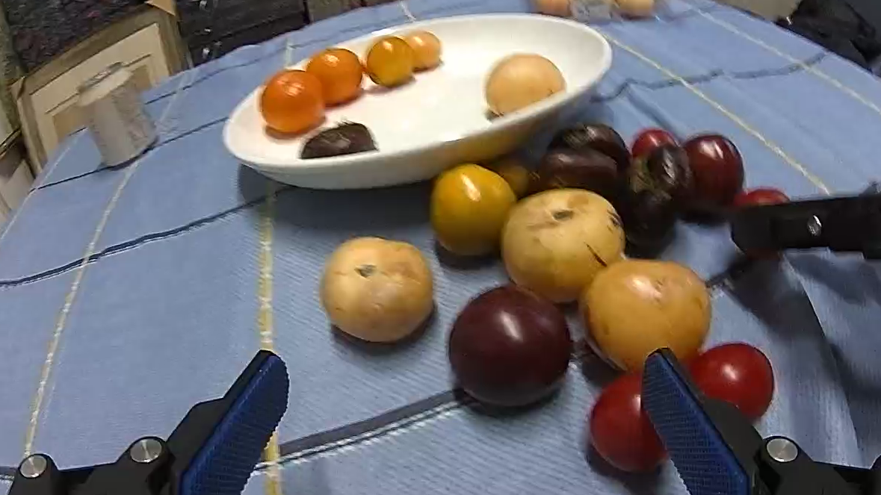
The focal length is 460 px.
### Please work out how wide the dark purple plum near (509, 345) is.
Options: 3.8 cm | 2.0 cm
3.8 cm

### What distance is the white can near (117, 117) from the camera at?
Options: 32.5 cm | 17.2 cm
32.5 cm

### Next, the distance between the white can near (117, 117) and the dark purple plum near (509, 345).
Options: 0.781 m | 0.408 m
0.408 m

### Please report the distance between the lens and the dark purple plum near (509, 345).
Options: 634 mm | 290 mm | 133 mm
133 mm

